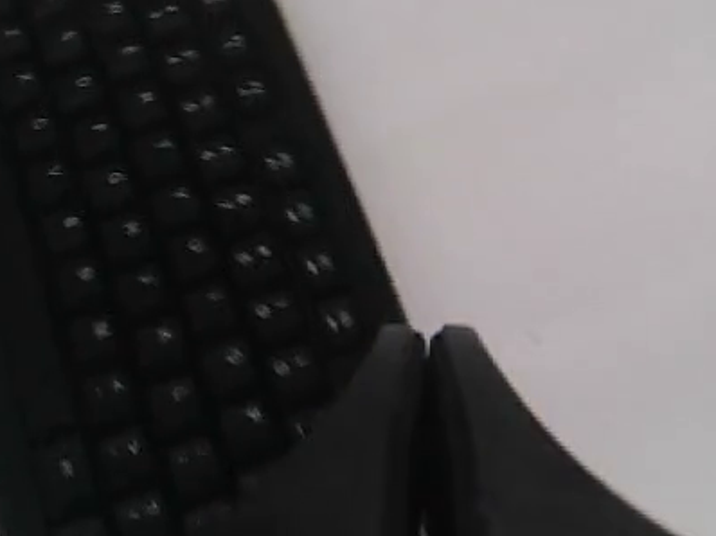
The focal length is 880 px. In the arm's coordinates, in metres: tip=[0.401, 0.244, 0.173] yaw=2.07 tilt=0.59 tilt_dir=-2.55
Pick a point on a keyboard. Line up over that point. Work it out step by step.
Keyboard: pixel (112, 207)
Where the gripper would land: (440, 414)
Error right in the picture ≈ -0.110 m
Error up in the picture ≈ 0.067 m
Picture right, in the arm's axes = (cos(yaw), sin(yaw)) = (cos(2.07), sin(2.07)) = (-0.479, 0.878)
Picture up, in the arm's axes = (-sin(yaw), cos(yaw)) = (-0.878, -0.479)
Move = error right × picture right + error up × picture up = -0.110 × (-0.479, 0.878) + 0.067 × (-0.878, -0.479) = (-0.006, -0.129) m
New position = tip + move = (0.401, 0.244) + (-0.006, -0.129) = (0.395, 0.115) m
Length of the move = √((-0.006)² + (-0.129)²) = 0.129 m
Already lined up (within 0.02 m)? 0.129 ≥ 0.02, so no
